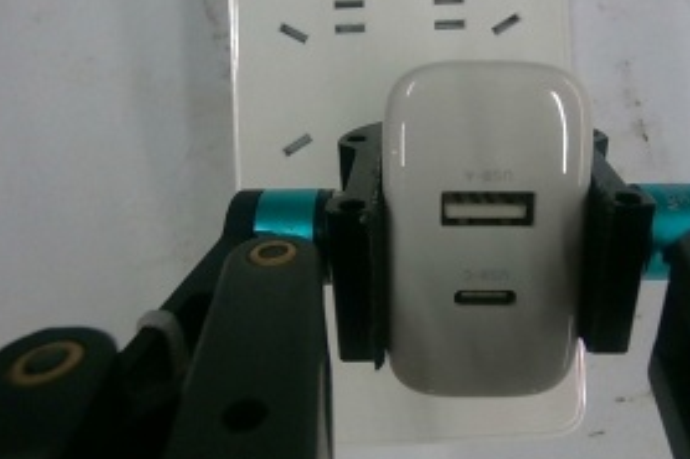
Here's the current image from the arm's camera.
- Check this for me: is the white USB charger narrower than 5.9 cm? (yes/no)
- Yes.
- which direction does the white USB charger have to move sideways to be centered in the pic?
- Left.
